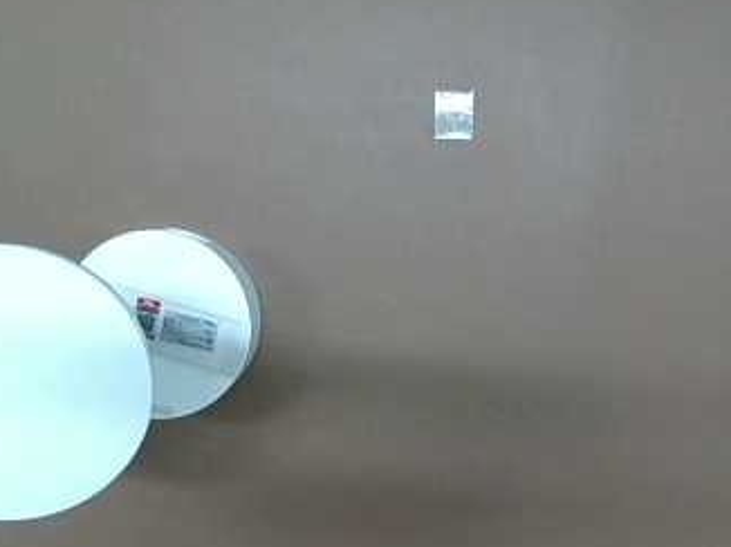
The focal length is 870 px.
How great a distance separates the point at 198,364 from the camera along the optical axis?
53.8 centimetres

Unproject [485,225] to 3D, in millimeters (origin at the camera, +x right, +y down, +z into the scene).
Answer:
(76, -30, 553)

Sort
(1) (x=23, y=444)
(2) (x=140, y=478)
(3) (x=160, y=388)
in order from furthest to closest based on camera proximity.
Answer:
(2) (x=140, y=478), (3) (x=160, y=388), (1) (x=23, y=444)

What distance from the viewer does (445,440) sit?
0.565 m

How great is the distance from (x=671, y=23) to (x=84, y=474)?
16.73 inches

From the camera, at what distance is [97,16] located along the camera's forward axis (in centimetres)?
55.2

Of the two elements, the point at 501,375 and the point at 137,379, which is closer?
the point at 137,379

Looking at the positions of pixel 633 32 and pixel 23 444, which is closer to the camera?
pixel 23 444

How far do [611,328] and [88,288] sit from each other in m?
0.339

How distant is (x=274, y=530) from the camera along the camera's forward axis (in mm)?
574

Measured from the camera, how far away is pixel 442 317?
55.9 cm

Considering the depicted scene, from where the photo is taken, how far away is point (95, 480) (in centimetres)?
36.3

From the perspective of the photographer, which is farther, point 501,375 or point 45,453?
point 501,375

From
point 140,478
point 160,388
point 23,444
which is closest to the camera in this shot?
point 23,444

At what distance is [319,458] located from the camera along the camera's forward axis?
0.569 metres

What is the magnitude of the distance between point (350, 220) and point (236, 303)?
0.090 m

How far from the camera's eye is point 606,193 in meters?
0.548

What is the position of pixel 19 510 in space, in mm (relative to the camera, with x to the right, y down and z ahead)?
(-146, 100, 361)

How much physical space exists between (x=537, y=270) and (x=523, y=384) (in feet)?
0.245

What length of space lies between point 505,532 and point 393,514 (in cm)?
7.6

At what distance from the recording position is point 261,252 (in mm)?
560

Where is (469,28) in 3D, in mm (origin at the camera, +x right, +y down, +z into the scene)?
(64, -150, 543)

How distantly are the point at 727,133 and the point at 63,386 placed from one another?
0.417 meters
